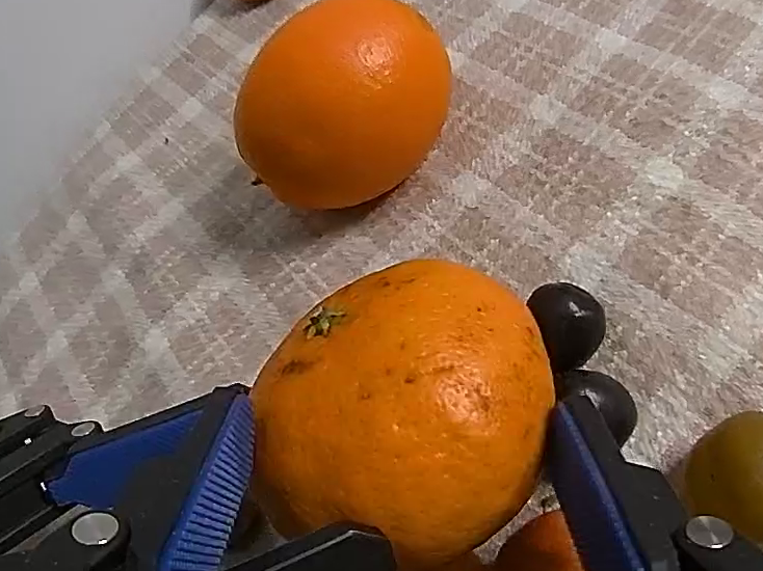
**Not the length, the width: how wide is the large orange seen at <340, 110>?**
~7.3 centimetres

